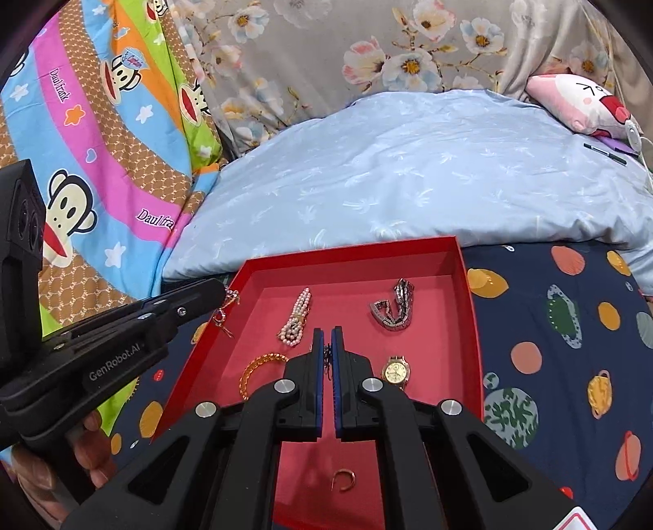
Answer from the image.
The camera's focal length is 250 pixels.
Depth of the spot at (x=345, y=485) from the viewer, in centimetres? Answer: 13 centimetres
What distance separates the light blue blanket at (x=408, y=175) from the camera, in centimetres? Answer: 36 centimetres
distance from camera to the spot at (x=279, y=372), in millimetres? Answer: 225 millimetres
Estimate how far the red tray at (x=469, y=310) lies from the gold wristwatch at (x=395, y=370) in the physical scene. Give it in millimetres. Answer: 72 millimetres
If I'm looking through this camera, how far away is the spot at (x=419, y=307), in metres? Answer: 0.23 metres
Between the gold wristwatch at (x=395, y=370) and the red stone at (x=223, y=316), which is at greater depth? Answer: The red stone
